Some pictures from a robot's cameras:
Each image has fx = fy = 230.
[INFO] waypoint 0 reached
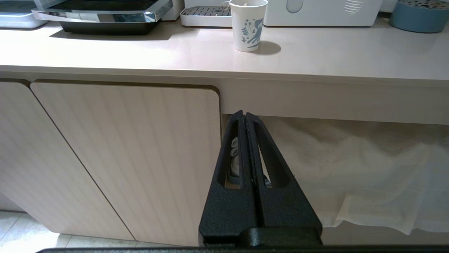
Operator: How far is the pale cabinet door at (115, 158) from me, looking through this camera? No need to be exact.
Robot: 62 cm.
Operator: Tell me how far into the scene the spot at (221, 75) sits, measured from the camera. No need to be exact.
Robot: 42 cm.
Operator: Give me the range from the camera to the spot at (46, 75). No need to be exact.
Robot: 47 cm.
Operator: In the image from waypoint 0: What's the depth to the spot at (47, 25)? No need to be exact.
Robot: 63 cm.
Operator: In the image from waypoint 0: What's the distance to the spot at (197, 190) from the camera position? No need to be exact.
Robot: 69 cm.
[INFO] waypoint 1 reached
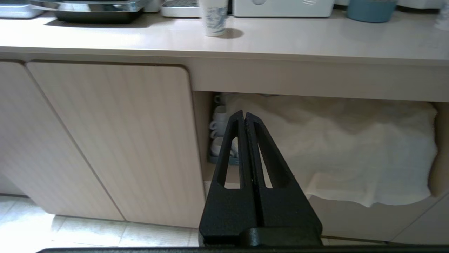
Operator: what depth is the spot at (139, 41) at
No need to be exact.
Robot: 54 cm.
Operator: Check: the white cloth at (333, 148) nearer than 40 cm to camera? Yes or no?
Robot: No.
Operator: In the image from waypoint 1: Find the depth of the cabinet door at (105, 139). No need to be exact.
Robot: 71 cm.
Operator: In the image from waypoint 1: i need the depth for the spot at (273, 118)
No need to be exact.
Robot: 80 cm.
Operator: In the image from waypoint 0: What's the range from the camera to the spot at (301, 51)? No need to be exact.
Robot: 48 cm.
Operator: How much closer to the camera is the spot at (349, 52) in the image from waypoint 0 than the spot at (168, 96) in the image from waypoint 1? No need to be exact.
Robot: 10 cm.
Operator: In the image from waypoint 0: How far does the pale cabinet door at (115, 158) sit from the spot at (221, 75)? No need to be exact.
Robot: 39 cm.
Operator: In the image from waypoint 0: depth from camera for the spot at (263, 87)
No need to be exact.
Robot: 44 cm.
